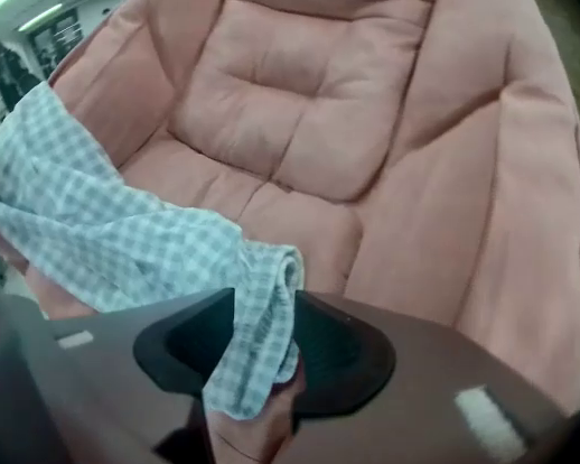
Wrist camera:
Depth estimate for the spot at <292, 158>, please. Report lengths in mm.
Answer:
About 231 mm.
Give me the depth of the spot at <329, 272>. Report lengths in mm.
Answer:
About 176 mm.
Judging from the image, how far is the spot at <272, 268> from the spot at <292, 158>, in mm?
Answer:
About 165 mm.
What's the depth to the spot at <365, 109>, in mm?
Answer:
About 177 mm.
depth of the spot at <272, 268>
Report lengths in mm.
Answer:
About 143 mm.
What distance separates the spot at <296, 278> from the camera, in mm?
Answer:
About 160 mm.
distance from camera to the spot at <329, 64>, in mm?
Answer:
About 171 mm.
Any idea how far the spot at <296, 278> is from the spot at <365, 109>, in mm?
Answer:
About 220 mm.
